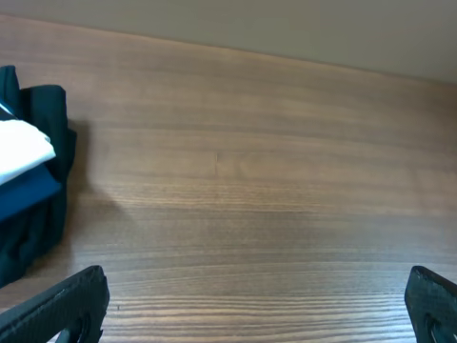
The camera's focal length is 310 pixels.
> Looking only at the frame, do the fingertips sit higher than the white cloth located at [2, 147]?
No.
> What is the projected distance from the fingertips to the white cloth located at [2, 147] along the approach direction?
7.5 in along the approach axis.
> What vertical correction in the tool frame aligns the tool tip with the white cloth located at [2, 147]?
The gripper should go 1.2 in down.
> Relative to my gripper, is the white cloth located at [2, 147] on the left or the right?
From what I can see, left.
